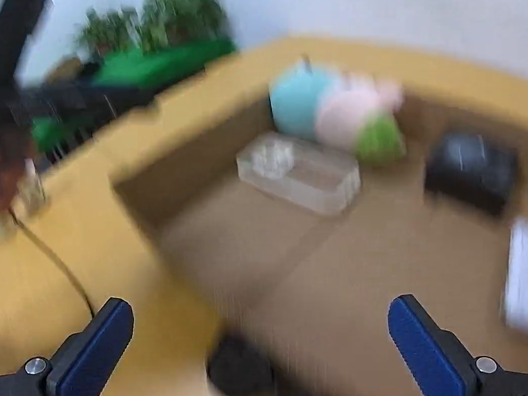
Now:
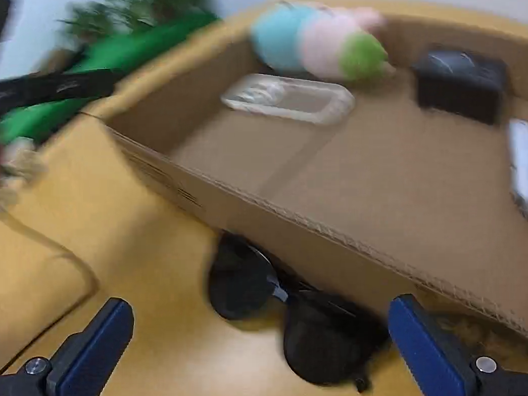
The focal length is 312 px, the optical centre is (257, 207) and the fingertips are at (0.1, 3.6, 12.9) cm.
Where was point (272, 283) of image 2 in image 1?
[266, 375]
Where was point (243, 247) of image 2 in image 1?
[243, 339]
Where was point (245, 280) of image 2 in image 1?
[240, 370]
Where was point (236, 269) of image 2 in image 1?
[233, 361]
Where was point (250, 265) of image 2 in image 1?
[248, 356]
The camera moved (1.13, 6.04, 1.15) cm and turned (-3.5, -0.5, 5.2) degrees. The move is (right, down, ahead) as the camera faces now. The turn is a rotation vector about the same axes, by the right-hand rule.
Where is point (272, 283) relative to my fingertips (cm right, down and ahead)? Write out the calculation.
Same point in image 1: (266, 375)
Lens distortion: too large to triangulate
Depth ≈ 19.7 cm
Right of the camera = (x − centre x) × depth / focal length = (272 − 257) × 19.7 / 312 = 0.9 cm
Down from the camera = (y − centre y) × depth / focal length = (283 − 207) × 19.7 / 312 = 4.8 cm
From the fingertips = (right, down, depth) − fingertips = (0.9, 4.8, 19.7) − (0.1, 3.6, 12.9) = (0.8, 1.2, 6.8) cm
Is that point where the fingertips would close? no
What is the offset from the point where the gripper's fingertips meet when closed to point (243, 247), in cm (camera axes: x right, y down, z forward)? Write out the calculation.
Same point in image 1: (243, 339)
Lens distortion: too large to triangulate
Depth ≈ 21.8 cm
Right of the camera = (x − centre x) × depth / focal length = (243 − 257) × 21.8 / 312 = -1.0 cm
Down from the camera = (y − centre y) × depth / focal length = (247 − 207) × 21.8 / 312 = 2.8 cm
From the fingertips = (right, down, depth) − fingertips = (-1.0, 2.8, 21.8) − (0.1, 3.6, 12.9) = (-1.1, -0.8, 8.9) cm
Is that point where the fingertips would close? no
